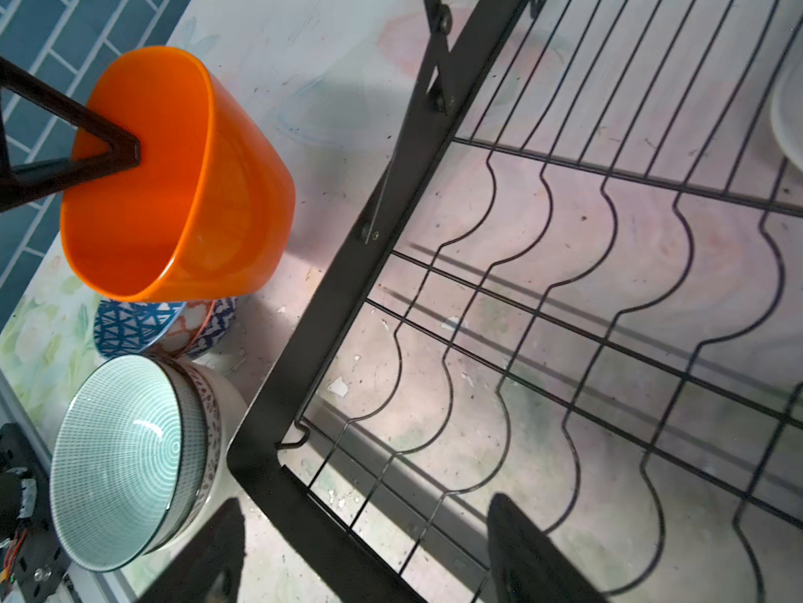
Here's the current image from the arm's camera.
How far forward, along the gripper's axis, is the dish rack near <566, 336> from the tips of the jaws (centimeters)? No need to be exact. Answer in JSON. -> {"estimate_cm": 11}
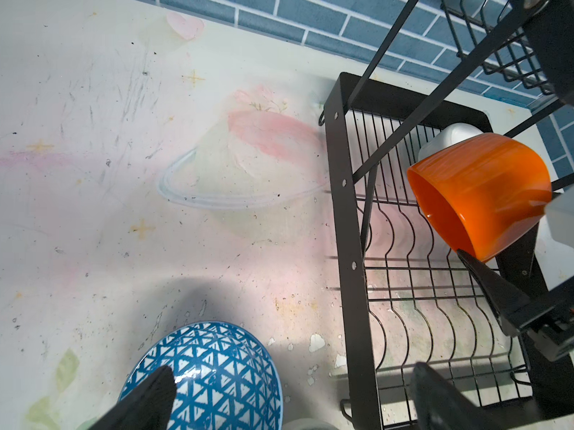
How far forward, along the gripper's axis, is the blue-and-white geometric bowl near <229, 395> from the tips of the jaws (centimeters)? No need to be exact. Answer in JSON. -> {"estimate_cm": 7}
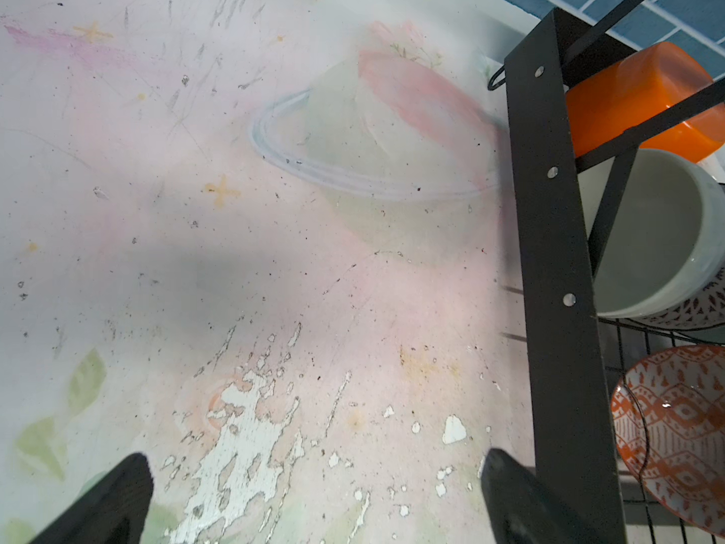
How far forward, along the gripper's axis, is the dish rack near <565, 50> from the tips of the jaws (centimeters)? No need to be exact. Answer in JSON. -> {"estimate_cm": 29}
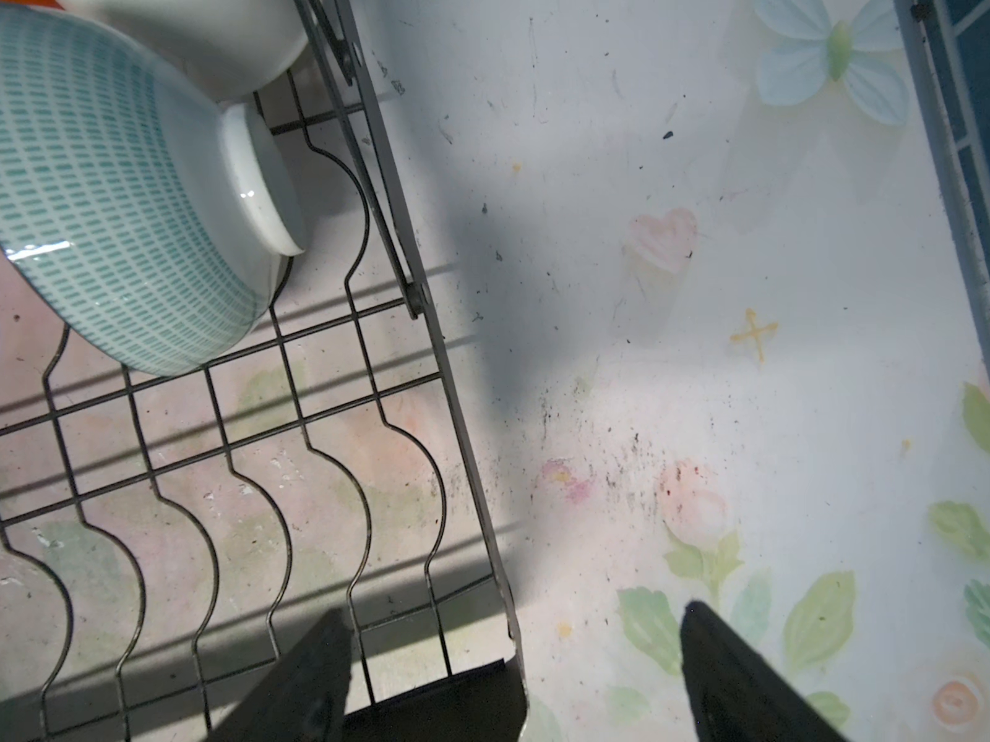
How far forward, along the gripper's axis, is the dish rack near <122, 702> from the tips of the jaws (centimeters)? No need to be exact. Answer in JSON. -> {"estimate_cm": 5}
